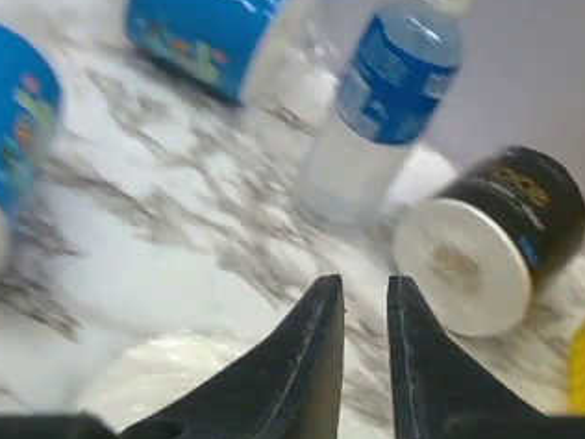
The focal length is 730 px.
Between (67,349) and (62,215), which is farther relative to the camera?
(62,215)

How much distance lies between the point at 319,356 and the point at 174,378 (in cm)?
21.0

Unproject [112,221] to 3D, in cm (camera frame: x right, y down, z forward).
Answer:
(-11.1, 0.1, 47.5)

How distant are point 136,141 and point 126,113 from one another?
2.7 cm

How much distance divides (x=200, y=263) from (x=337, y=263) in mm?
95

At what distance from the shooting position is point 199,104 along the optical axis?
22.16 inches

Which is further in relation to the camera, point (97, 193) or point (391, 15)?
point (97, 193)

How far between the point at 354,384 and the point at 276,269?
0.302 feet

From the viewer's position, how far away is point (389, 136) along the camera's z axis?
0.448m

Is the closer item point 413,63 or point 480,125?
point 413,63

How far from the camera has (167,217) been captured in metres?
0.489

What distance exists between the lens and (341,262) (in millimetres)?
510

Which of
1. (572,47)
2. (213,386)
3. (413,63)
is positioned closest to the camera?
(213,386)

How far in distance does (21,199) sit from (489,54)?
35.4cm

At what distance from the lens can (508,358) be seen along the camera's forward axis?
501mm

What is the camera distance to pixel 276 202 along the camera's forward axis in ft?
1.723

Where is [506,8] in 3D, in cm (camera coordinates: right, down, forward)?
(16.0, -15.9, 52.6)

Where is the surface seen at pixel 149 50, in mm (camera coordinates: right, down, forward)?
(-104, -124, 550)

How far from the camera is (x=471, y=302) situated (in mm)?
473

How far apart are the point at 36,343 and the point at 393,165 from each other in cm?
23.5

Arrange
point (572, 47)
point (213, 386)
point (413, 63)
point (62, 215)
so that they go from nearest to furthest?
point (213, 386) < point (413, 63) < point (62, 215) < point (572, 47)

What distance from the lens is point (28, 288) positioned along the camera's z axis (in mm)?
430

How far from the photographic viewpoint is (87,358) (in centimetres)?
41.5
